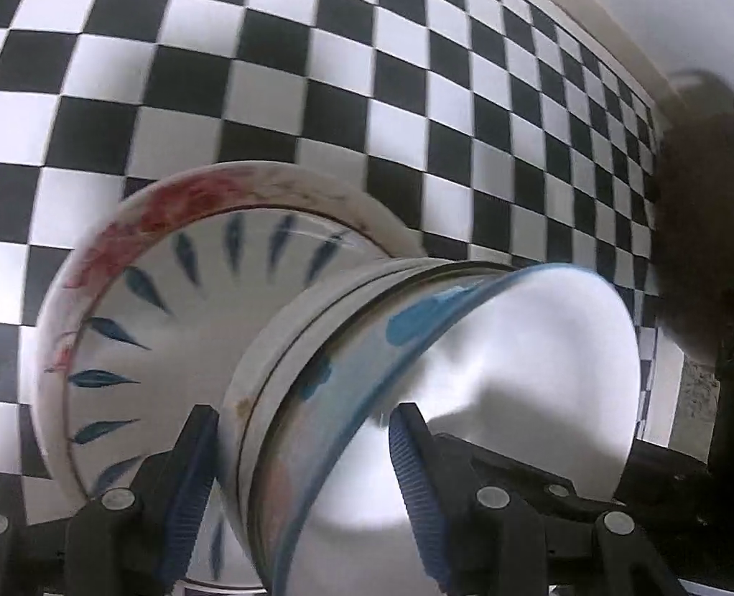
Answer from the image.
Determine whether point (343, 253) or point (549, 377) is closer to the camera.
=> I'd say point (549, 377).
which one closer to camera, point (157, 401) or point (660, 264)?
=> Point (157, 401) is closer to the camera.
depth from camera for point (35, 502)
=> About 15.8 cm from the camera.
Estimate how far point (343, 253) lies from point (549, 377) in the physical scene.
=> It's about 10.7 cm.
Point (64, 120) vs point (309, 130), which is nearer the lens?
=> The closer one is point (64, 120).
